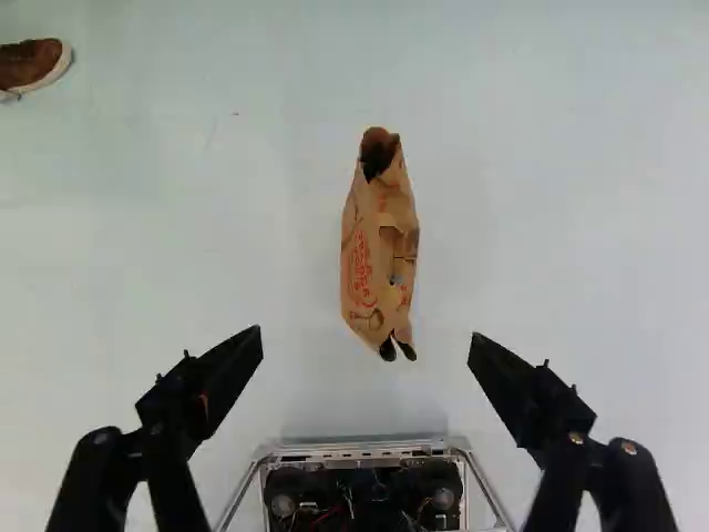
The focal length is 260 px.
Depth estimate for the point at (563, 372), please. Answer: I'd estimate 72.3 cm.
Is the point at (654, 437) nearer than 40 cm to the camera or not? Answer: No
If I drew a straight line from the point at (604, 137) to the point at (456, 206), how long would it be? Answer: They're about 43.9 cm apart.
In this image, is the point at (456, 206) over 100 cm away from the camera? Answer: No
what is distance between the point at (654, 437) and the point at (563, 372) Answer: Best guess: 34.5 cm.
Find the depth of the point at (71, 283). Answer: The point at (71, 283) sits about 71.3 cm away.
